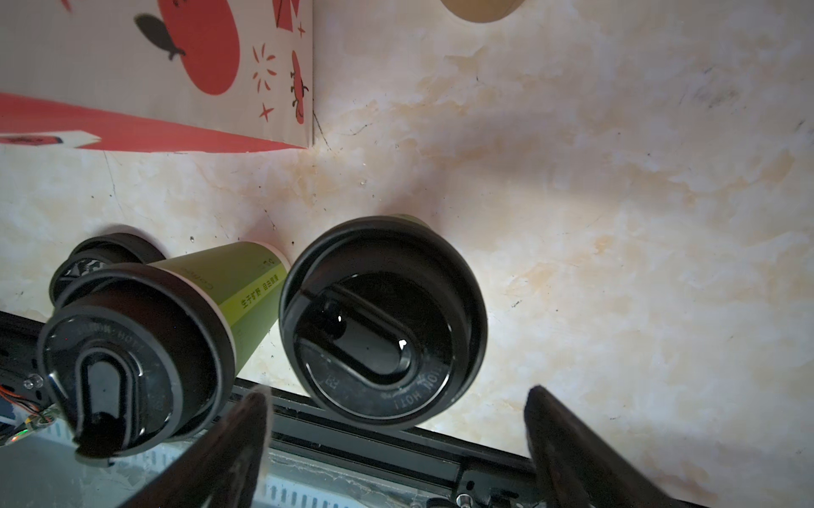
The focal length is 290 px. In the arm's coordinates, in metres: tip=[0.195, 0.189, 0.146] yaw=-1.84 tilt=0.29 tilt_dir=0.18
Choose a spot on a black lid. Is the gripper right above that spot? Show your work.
Black lid: pixel (383, 313)
Where the gripper would land: (397, 374)
Offset right in the picture ≈ -0.005 m
Offset up in the picture ≈ 0.022 m
Picture right, in the arm's axes = (cos(yaw), sin(yaw)) = (cos(-1.84), sin(-1.84)) = (-0.266, -0.964)
Picture up, in the arm's axes = (-sin(yaw), cos(yaw)) = (0.964, -0.266)
Move = offset right × picture right + offset up × picture up = -0.005 × (-0.266, -0.964) + 0.022 × (0.964, -0.266) = (0.023, -0.001) m
New position = tip + move = (0.195, 0.189) + (0.023, -0.001) = (0.218, 0.188) m
Length of the move = √(0.023² + (-0.001)²) = 0.023 m
Lined up (within 0.02 m)? 0.023 ≥ 0.02, so no
